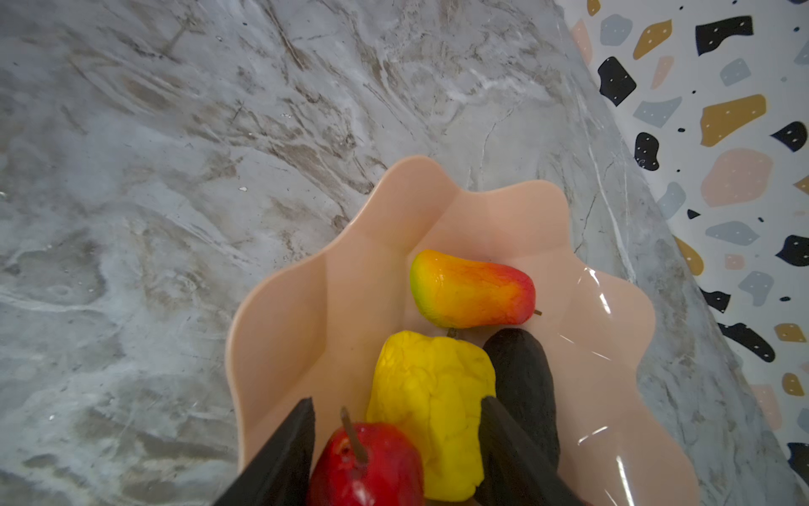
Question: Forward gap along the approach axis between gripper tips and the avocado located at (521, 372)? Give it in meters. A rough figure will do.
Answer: Approximately 0.05 meters.

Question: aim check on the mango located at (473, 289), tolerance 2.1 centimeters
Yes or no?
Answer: No

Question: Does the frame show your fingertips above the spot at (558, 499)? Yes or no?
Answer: Yes.

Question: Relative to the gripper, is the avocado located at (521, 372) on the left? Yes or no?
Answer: No

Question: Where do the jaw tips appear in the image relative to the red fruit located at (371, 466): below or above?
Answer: The jaw tips appear above the red fruit located at (371, 466) in the image.

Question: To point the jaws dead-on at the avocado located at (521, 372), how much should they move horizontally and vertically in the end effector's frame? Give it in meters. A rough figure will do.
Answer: You'd move 0.07 meters right and 0.05 meters down.

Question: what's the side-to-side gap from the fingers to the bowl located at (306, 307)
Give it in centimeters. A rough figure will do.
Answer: Approximately 4 centimeters left.

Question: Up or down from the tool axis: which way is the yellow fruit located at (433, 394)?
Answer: It's down.

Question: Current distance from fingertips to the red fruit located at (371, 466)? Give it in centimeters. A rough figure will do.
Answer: Distance is 2 centimeters.

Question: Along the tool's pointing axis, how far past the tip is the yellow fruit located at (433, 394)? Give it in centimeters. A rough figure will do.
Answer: 2 centimeters from the fingertips.

